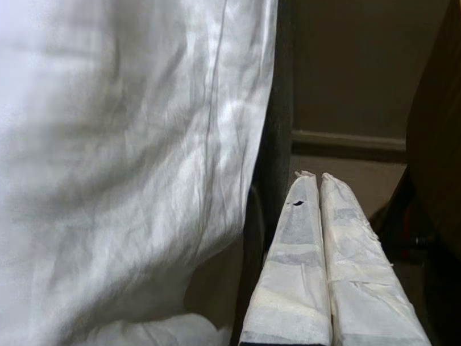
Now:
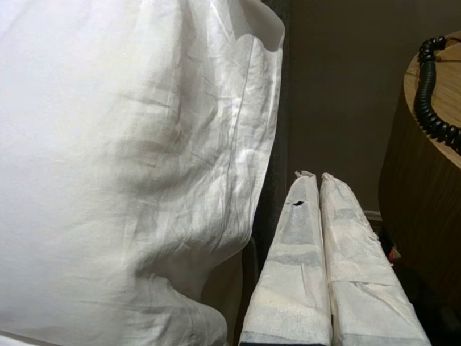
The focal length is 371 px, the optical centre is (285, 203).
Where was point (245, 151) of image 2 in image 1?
[231, 105]
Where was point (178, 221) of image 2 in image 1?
[129, 239]
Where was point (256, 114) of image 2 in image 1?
[244, 48]
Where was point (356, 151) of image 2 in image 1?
[375, 70]
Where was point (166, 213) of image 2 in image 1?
[109, 230]
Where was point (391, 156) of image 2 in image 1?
[433, 96]
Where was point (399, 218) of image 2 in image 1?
[438, 180]
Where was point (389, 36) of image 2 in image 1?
out of view
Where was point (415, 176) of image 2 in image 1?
out of view
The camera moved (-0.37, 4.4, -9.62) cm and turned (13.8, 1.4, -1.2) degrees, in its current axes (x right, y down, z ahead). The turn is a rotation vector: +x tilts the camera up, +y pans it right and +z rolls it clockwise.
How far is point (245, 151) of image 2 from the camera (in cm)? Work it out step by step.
Match in image 1: (231, 105)
Lens distortion: small
With the camera's turn undone = (231, 105) rotated by (-13.8, -1.4, 1.2) degrees = (225, 195)
Disparity in y = 195 − 151 = 44 px
Pixels from centre = 195 − 203 = -8 px
Depth = (focal length × move down − pixels from centre × move ahead) ÷ disparity = (371 × 4.4 − (-8) × (-9.62)) ÷ 44 = (1632.4 − 76.96) ÷ 44 = 1555.44 ÷ 44 = 35.4 cm
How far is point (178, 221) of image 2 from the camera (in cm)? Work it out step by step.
Match in image 1: (129, 239)
Lens distortion: small
With the camera's turn undone = (129, 239) rotated by (-13.8, -1.4, 1.2) degrees = (108, 330)
Disparity in y = 330 − 221 = 109 px
Pixels from centre = 330 − 203 = 127 px
Depth = (focal length × move down − pixels from centre × move ahead) ÷ disparity = (371 × 4.4 − 127 × (-9.62)) ÷ 109 = (1632.4 − (-1221.74)) ÷ 109 = 2854.14 ÷ 109 = 26.2 cm
